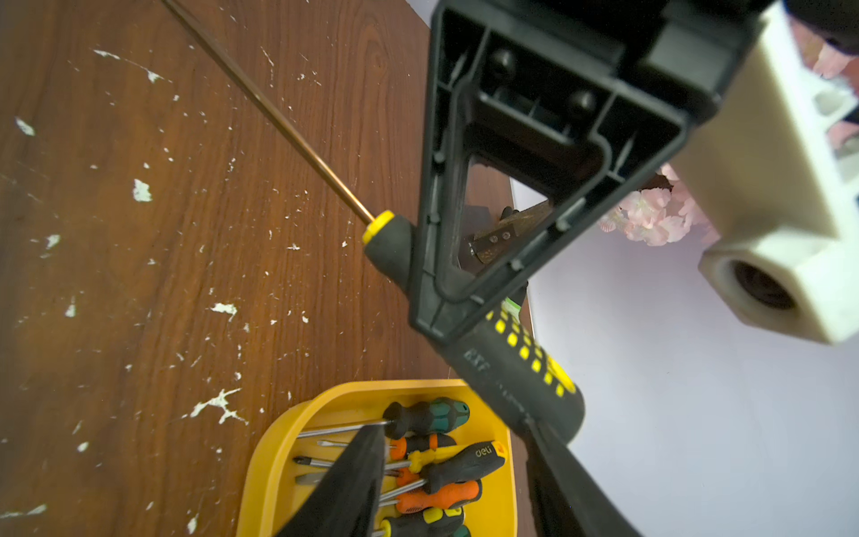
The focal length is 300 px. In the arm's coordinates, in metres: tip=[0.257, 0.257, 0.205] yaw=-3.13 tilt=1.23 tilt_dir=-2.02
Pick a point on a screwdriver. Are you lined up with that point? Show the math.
Screwdriver: at (511, 372)
Spot straight below the gripper: (444, 441)
Gap right in the image ≈ 0.006 m
Gap up in the image ≈ 0.018 m
Image right, in the arm's axes = (cos(yaw), sin(yaw)) = (cos(-3.13), sin(-3.13)) = (-1.000, -0.012)
Image up, in the arm's axes = (-sin(yaw), cos(yaw)) = (0.012, -1.000)
Move = gap right × image right + gap up × image up = 0.006 × (-1.000, -0.012) + 0.018 × (0.012, -1.000) = (-0.006, -0.018) m
Goal = tip + move = (0.257, 0.257) + (-0.006, -0.018) = (0.251, 0.239) m
Length of the move = √((-0.006)² + (-0.018)²) = 0.019 m
Lined up (within 0.02 m)? 0.019 < 0.02, so yes
